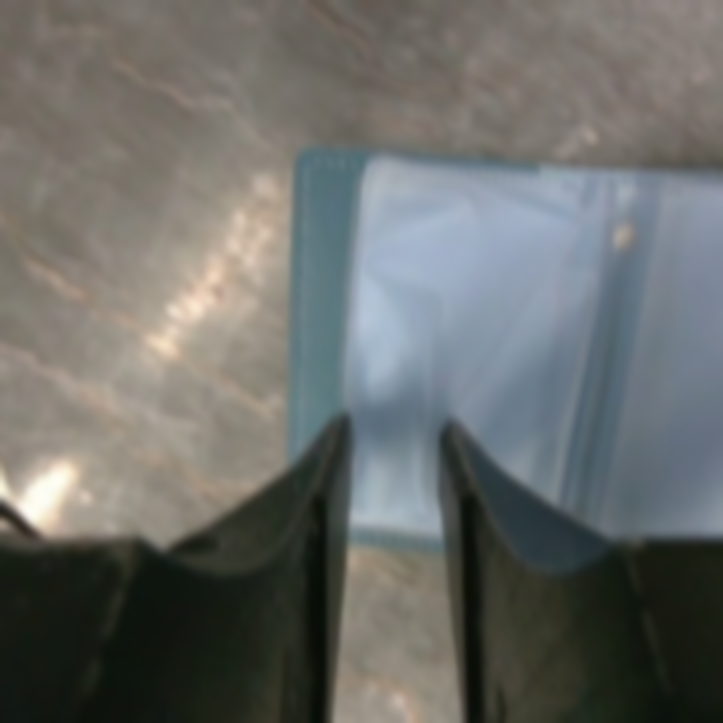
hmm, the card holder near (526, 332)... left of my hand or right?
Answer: right
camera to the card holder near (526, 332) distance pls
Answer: 5.8 inches
